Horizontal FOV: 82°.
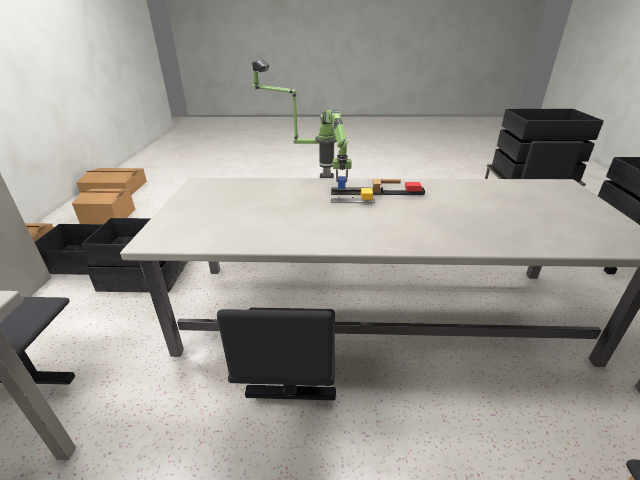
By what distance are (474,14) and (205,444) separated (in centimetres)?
757.7

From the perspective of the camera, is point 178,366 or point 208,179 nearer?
point 178,366

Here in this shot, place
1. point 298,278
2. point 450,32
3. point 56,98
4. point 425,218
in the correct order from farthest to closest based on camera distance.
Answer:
1. point 450,32
2. point 56,98
3. point 298,278
4. point 425,218

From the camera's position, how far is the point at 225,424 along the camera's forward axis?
5.863ft

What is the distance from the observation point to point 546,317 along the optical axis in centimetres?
239.6

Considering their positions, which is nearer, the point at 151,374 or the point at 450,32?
the point at 151,374

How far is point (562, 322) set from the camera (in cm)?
235.6

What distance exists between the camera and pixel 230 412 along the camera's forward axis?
1841 mm

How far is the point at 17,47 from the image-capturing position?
10.969 ft

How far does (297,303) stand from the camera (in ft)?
8.323

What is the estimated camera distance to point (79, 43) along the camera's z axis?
4.151m

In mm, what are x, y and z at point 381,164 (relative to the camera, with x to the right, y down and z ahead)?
(824, -1011, 4898)

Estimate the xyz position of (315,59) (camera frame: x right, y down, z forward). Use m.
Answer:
(-0.085, -3.414, 6.917)

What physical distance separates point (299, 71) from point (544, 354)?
649.7cm

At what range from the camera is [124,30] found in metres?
5.030

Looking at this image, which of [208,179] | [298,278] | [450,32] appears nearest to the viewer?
[208,179]

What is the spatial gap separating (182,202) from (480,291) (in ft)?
6.917

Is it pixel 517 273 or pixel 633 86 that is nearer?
pixel 517 273

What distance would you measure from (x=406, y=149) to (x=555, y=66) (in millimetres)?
2859

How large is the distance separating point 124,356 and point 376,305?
1598mm

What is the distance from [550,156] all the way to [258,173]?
10.344 ft

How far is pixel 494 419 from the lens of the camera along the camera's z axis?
5.891ft

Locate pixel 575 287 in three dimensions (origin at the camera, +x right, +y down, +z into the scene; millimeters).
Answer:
(1856, 345, 2656)
